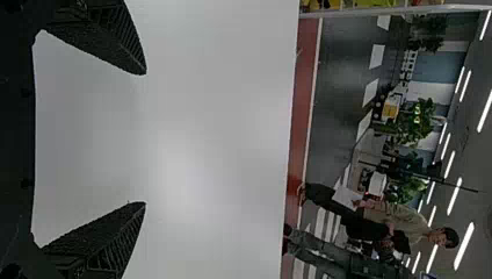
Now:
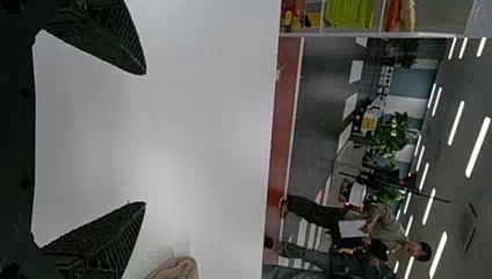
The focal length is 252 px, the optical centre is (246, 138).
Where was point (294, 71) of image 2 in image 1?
[311, 56]
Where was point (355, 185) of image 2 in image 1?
[375, 174]
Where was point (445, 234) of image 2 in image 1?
[471, 225]
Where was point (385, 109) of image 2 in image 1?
[408, 96]
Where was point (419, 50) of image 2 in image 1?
[446, 32]
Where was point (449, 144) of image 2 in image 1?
[478, 131]
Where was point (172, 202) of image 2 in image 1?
[195, 172]
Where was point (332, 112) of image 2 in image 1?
[351, 99]
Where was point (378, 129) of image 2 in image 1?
[401, 116]
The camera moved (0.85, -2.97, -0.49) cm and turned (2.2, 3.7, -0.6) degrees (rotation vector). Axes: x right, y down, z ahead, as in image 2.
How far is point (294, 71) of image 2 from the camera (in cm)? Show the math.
In image 1: (311, 56)
Lens distortion: small
Corrected for the turn = (311, 56) rotated by (-2.2, -3.7, 0.6) degrees = (294, 68)
Disparity in y = 68 - 71 = -3 px, too small to triangulate
Depth by eye ~ 294.1 cm
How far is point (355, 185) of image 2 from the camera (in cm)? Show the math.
In image 1: (375, 174)
Lens distortion: small
Corrected for the turn = (375, 174) rotated by (-2.2, -3.7, 0.6) degrees = (355, 184)
Disparity in y = 184 - 185 = -1 px, too small to triangulate
Depth by eye ~ 714.2 cm
